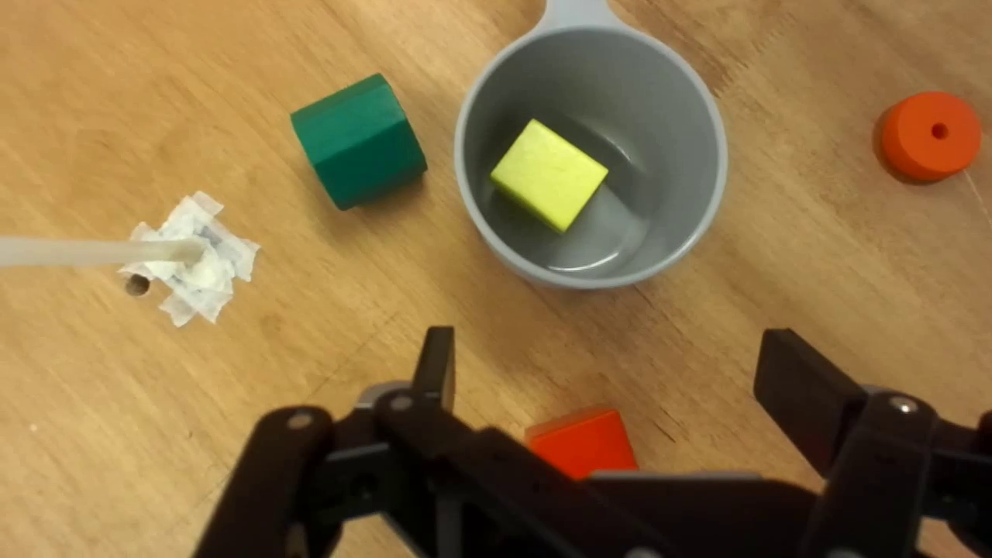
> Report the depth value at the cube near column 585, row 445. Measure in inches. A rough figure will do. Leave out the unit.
8
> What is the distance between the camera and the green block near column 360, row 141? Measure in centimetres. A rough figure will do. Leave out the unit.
20
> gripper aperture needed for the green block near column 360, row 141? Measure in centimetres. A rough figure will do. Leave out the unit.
4
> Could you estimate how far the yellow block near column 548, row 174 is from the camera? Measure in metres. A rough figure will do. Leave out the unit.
0.20
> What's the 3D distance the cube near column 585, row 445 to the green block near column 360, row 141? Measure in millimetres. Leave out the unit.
129
